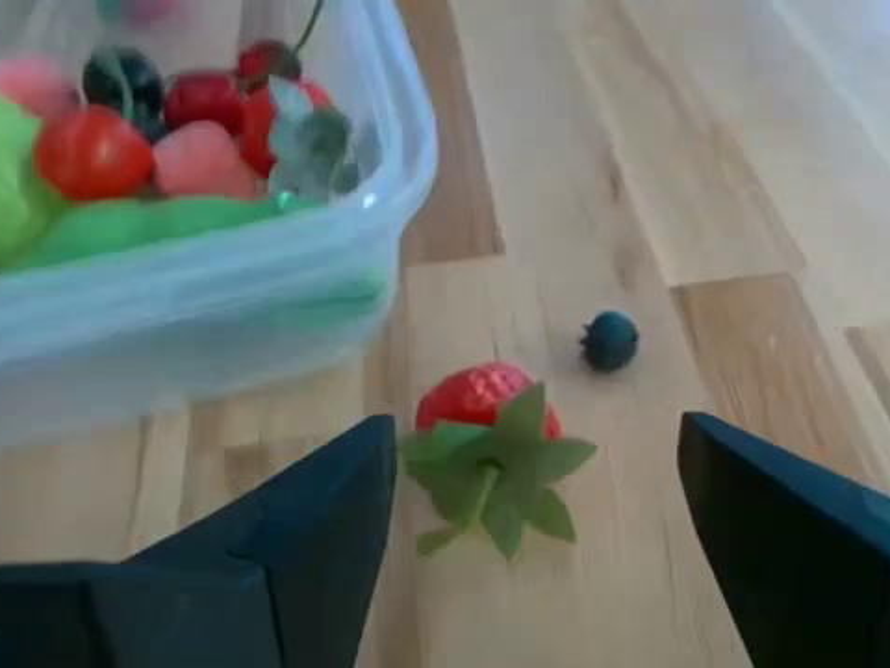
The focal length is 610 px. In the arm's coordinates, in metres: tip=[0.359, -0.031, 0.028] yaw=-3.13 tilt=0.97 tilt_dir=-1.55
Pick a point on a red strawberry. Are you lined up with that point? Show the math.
Red strawberry: at (466, 399)
Spot straight below the gripper: (539, 471)
Error right in the image: about -0.015 m
Error up in the image: about 0.013 m
Image right, in the arm's axes = (cos(yaw), sin(yaw)) = (cos(-3.13), sin(-3.13)) = (-1.000, -0.012)
Image up, in the arm's axes = (-sin(yaw), cos(yaw)) = (0.012, -1.000)
Move = error right * image right + error up * image up = -0.015 * (-1.000, -0.012) + 0.013 * (0.012, -1.000) = (0.015, -0.013) m
Goal = tip + move = (0.359, -0.031) + (0.015, -0.013) = (0.374, -0.044) m
Length of the move = sqrt(0.015^2 + (-0.013)^2) = 0.01985 m
Lined up (within 0.02 m)? 0.01985 < 0.02, so yes
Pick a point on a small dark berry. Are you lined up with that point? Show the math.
Small dark berry: at (610, 334)
Spot straight below the gripper: (539, 471)
Error right in the image: about 0.020 m
Error up in the image: about 0.042 m
Image right, in the arm's axes = (cos(yaw), sin(yaw)) = (cos(-3.13), sin(-3.13)) = (-1.000, -0.012)
Image up, in the arm's axes = (-sin(yaw), cos(yaw)) = (0.012, -1.000)
Move = error right * image right + error up * image up = 0.020 * (-1.000, -0.012) + 0.042 * (0.012, -1.000) = (-0.019, -0.042) m
Goal = tip + move = (0.359, -0.031) + (-0.019, -0.042) = (0.340, -0.073) m
Length of the move = sqrt((-0.019)^2 + (-0.042)^2) = 0.046 m
Lined up (within 0.02 m)? 0.046 >= 0.02, so no
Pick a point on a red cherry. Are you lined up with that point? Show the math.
Red cherry: at (95, 160)
Spot straight below the gripper: (539, 471)
Error right in the image: about -0.108 m
Error up in the image: about 0.073 m
Image right, in the arm's axes = (cos(yaw), sin(yaw)) = (cos(-3.13), sin(-3.13)) = (-1.000, -0.012)
Image up, in the arm's axes = (-sin(yaw), cos(yaw)) = (0.012, -1.000)
Move = error right * image right + error up * image up = -0.108 * (-1.000, -0.012) + 0.073 * (0.012, -1.000) = (0.109, -0.072) m
Goal = tip + move = (0.359, -0.031) + (0.109, -0.072) = (0.468, -0.103) m
Length of the move = sqrt(0.109^2 + (-0.072)^2) = 0.131 m
Lined up (within 0.02 m)? 0.131 >= 0.02, so no
